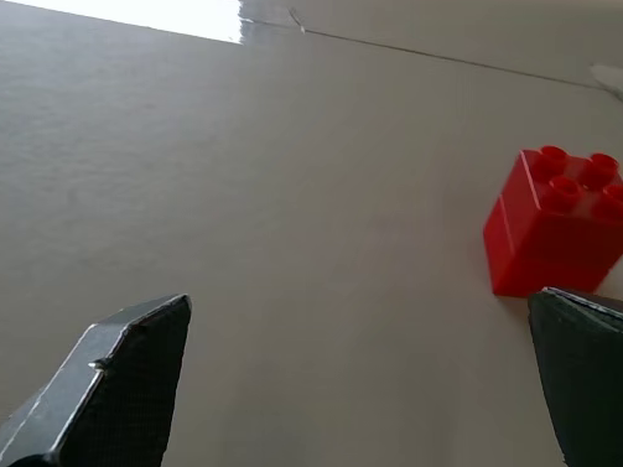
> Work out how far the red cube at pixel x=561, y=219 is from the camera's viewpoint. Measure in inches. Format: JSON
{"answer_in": 5.6}
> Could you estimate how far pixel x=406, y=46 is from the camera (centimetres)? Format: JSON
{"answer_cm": 29.8}
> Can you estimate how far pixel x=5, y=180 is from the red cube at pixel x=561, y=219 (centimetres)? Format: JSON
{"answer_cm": 18.9}
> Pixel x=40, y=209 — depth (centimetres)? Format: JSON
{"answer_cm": 17.1}
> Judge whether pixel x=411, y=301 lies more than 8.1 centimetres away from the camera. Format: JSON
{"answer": true}
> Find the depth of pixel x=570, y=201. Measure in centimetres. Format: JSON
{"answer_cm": 14.1}
